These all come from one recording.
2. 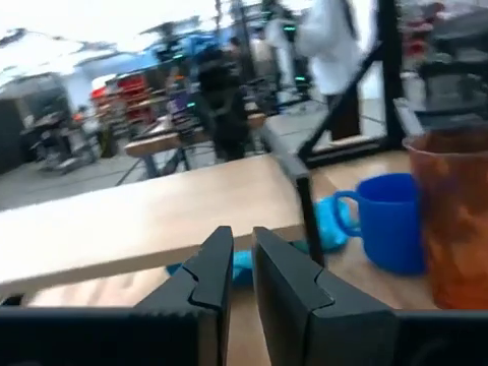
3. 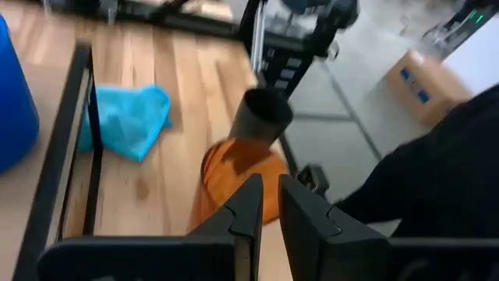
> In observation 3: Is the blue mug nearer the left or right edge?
Left.
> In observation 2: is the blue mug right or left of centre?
Right.
